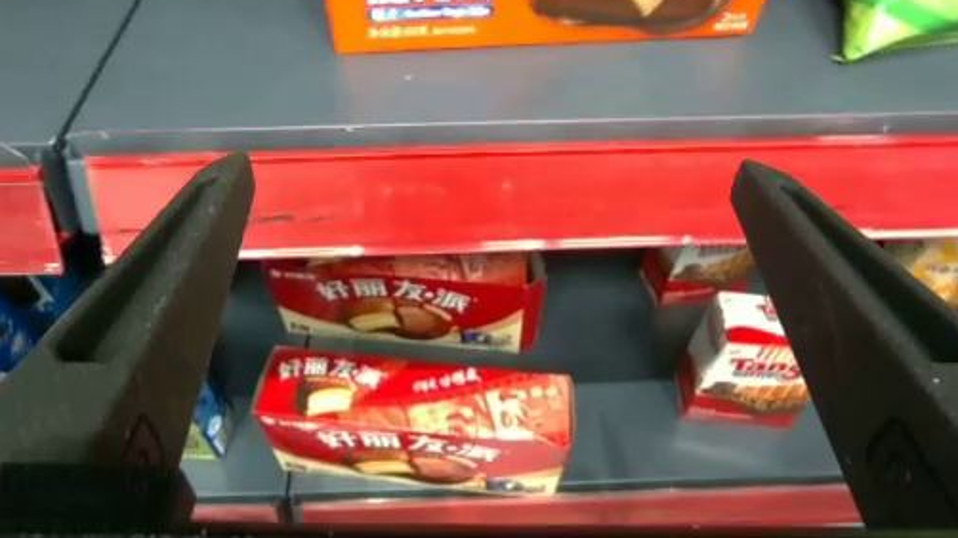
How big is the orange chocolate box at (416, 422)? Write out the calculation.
Physical size ≈ 24.7 cm
Edge pixels: (252, 405), (571, 439)
Apparent size = √((571 − 252)² + (439 − 405)²) = 321 px
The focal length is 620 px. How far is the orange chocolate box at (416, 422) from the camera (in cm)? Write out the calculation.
Depth = focal length × physical size / apparent size = 620 × 24.7 / 321 = 47.7 cm
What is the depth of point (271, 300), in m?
0.667
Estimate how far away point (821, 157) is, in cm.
22.7
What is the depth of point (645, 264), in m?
0.679
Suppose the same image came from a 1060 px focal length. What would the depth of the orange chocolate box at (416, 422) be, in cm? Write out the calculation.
Depth = focal length × physical size / apparent size = 1060 × 24.7 / 321 = 81.6 cm
